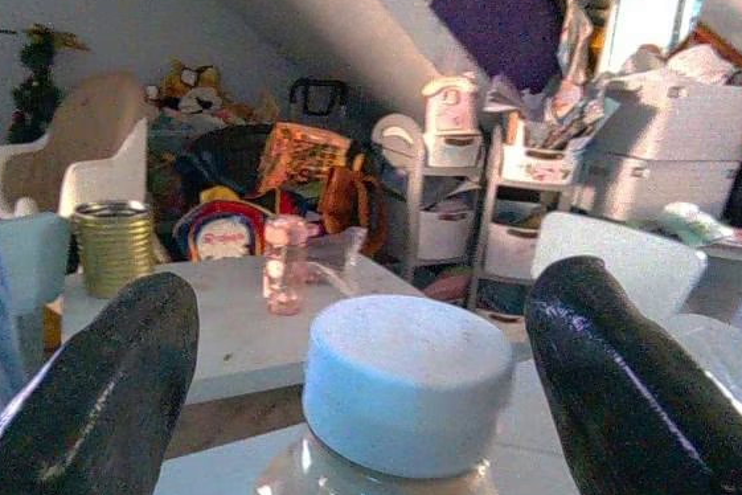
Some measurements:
Q: If the small bottle @ 286,233 were nudged slightly to the left in the image, would the gap between it and the white cap @ 406,389 in the photo shrink?
A: no
Q: If you resized a life-size image of the white cap @ 406,389 to match the actual dimensions of the small bottle @ 286,233, would you be enlarging it?
A: yes
Q: To touch the white cap @ 406,389 and then the small bottle @ 286,233, should the gripper travel to the right or left?
A: left
Q: If the length of the small bottle @ 286,233 is found by multiplying the length of the white cap @ 406,389 by some factor, would a factor smaller than 1 be wrong?
A: yes
